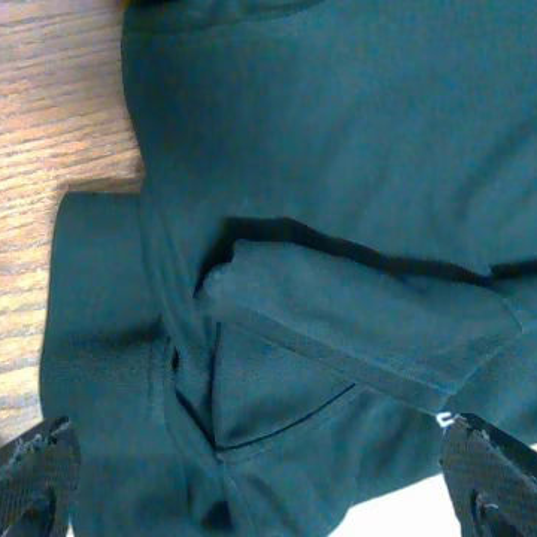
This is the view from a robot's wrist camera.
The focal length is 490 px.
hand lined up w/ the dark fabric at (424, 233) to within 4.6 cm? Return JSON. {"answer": false}
